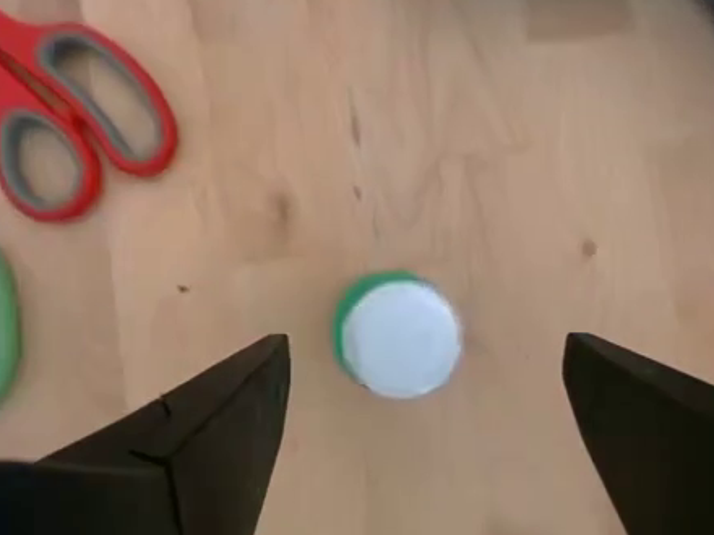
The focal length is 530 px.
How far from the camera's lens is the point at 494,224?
219mm

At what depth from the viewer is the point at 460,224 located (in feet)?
0.718

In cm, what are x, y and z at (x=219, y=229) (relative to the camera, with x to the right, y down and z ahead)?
(-5.6, -1.6, 21.8)

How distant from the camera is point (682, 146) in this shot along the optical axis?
221mm

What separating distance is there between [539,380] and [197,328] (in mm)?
144

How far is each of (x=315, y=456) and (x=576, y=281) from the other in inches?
5.18

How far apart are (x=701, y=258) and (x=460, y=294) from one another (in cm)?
10.7

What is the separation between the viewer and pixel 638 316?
0.719ft

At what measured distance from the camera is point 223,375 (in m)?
0.083

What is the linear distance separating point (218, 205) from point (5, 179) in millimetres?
84

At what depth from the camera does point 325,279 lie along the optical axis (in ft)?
0.715

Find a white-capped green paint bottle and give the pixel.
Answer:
[400, 338]

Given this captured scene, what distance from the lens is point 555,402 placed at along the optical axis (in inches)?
8.59

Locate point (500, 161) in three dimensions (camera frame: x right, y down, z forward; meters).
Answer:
(0.061, -0.045, 0.219)

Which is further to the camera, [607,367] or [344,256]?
[344,256]

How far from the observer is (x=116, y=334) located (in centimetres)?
21.6

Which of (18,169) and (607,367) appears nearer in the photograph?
(607,367)
